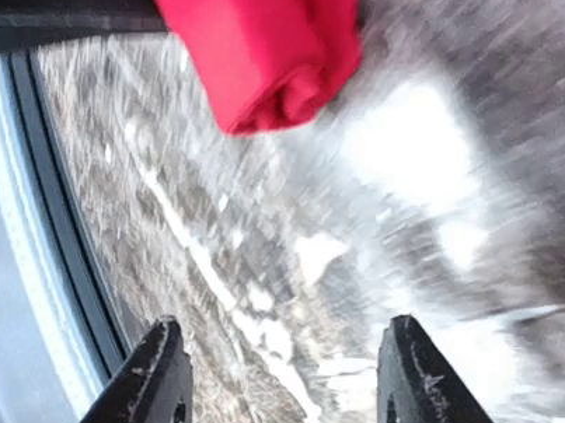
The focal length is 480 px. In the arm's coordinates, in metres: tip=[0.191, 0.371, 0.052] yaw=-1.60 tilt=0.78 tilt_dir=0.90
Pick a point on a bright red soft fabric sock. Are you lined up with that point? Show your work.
Bright red soft fabric sock: pixel (271, 37)
Going straight down, the gripper lands at: (396, 276)
Gap right in the picture ≈ -0.012 m
Gap up in the picture ≈ 0.054 m
Picture right, in the arm's axes = (cos(yaw), sin(yaw)) = (cos(-1.60), sin(-1.60)) = (-0.029, -1.000)
Picture up, in the arm's axes = (-sin(yaw), cos(yaw)) = (1.000, -0.029)
Move = gap right × picture right + gap up × picture up = -0.012 × (-0.029, -1.000) + 0.054 × (1.000, -0.029) = (0.054, 0.010) m
Goal = tip + move = (0.191, 0.371) + (0.054, 0.010) = (0.245, 0.381) m
Length of the move = √(0.054² + 0.010²) = 0.055 m
Lined up (within 0.02 m)? 0.055 ≥ 0.02, so no
